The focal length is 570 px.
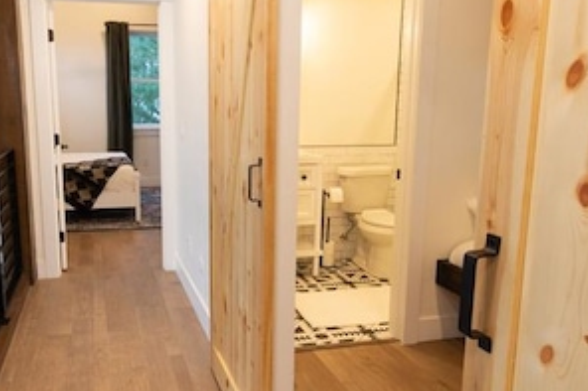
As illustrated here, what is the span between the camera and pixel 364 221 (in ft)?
14.2

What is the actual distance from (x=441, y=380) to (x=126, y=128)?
20.2 feet

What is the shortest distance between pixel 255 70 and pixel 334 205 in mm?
2699

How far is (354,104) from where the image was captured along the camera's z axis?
4579 millimetres

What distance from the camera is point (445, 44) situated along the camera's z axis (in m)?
3.05

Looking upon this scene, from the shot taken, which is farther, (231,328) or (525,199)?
(231,328)

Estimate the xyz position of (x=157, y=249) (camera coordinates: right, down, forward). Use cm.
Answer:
(-125, 49, 499)

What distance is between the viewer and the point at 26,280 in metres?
3.85

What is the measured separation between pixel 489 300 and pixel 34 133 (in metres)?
3.82

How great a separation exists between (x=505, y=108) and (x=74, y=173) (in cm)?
557

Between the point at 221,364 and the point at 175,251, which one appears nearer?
the point at 221,364

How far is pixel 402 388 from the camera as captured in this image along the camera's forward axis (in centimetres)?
272

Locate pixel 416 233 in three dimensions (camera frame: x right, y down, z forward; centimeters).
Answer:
(64, 21, 316)

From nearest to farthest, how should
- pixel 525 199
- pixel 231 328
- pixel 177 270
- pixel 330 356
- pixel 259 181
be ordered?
1. pixel 525 199
2. pixel 259 181
3. pixel 231 328
4. pixel 330 356
5. pixel 177 270

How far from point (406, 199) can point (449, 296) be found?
62 centimetres

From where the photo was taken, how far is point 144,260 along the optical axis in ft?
15.1

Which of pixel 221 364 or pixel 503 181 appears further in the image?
pixel 221 364

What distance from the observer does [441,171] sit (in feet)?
10.4

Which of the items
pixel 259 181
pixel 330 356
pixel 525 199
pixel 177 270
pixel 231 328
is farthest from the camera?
pixel 177 270

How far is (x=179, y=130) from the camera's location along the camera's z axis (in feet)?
13.1

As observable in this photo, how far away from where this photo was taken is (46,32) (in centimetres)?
394

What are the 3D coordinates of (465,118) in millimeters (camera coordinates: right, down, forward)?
(893, -408, 3155)

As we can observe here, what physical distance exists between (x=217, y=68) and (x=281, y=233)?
2.91 ft
